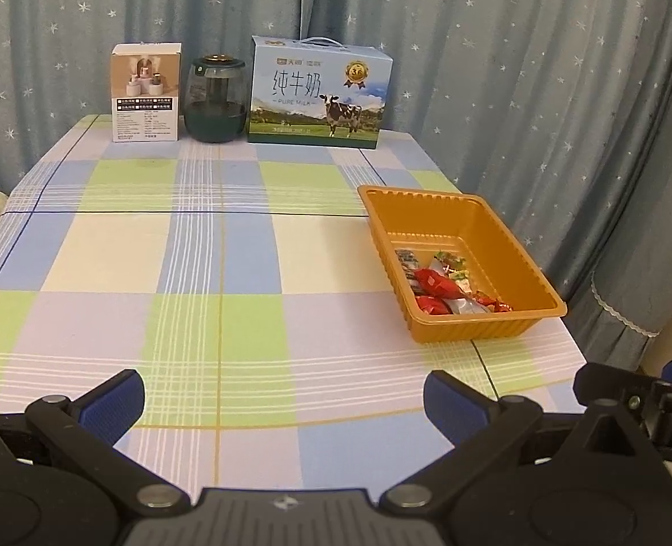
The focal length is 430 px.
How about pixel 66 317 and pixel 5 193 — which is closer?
pixel 66 317

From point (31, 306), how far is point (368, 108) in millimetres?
714

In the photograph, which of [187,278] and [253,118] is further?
[253,118]

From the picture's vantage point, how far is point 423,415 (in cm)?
40.4

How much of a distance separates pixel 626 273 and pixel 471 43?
0.919 m

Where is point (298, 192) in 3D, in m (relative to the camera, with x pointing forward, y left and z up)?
(0.696, 0.061, 0.133)

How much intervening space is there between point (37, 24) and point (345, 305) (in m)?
0.968

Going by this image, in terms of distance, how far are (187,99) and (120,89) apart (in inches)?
5.25

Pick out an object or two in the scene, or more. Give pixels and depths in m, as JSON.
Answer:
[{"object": "dark green jar", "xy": [215, 99], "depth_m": 0.753}, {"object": "orange plastic tray", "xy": [490, 249], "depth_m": 0.613}, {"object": "blue milk box", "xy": [322, 91], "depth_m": 0.793}, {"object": "small white carton", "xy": [147, 92], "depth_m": 0.705}]

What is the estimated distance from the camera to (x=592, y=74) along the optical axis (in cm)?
105.4

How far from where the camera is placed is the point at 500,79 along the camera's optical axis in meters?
1.092

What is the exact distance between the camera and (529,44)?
40.62 inches

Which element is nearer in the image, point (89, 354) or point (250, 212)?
point (89, 354)

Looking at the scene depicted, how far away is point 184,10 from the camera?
0.815m

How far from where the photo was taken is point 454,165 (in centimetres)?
120.0

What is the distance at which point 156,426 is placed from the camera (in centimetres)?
33.8

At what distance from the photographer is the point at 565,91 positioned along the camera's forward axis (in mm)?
1116

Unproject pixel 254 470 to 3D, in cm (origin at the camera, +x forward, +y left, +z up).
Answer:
(32.9, 6.5, -16.7)
